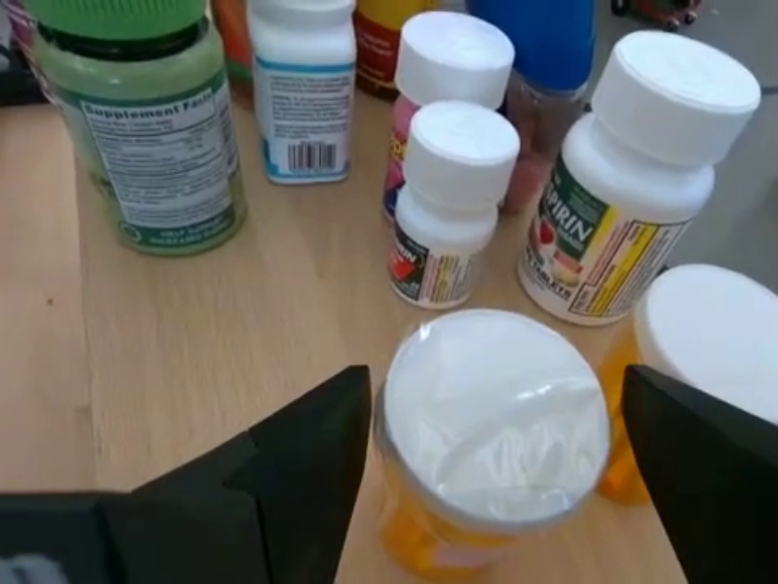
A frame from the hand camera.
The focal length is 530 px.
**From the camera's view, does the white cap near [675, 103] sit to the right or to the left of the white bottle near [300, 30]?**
Right

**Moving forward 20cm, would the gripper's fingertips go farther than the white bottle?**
Yes

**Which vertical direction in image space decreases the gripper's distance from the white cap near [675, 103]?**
Up

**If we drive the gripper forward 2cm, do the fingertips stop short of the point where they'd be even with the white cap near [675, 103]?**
Yes

